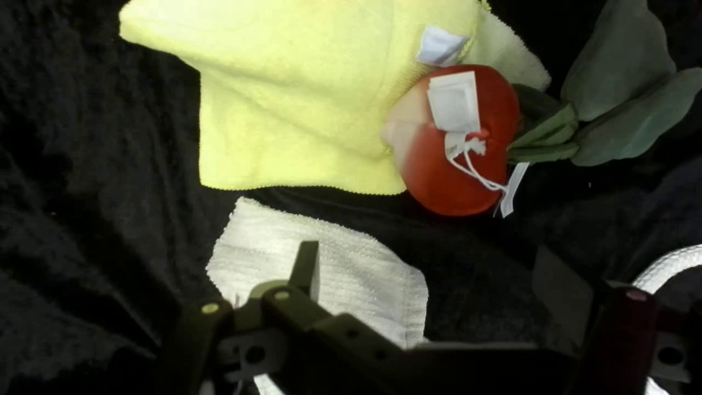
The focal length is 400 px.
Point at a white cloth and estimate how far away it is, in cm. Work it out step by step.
Pixel: (371, 286)
Endpoints: (216, 244), (426, 306)
Apparent size = √((426 − 216)² + (306 − 244)²) = 219 px
Actual size ≈ 14.9 cm
Distance from the camera = focal length × actual size ÷ apparent size = 400 × 14.9 ÷ 219 = 27.2 cm
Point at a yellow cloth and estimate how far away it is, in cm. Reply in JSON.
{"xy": [308, 66], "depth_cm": 19.6}
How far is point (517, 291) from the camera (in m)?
0.290
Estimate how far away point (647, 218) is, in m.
0.278
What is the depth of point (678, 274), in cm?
28.2
